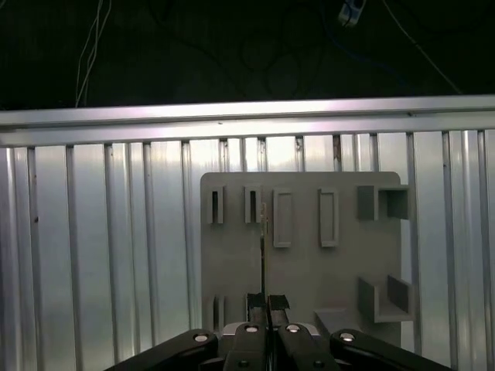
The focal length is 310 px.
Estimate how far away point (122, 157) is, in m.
0.32
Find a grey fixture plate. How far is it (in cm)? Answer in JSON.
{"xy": [322, 249], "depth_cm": 31.4}
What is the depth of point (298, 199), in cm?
31.3
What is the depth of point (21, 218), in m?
0.31
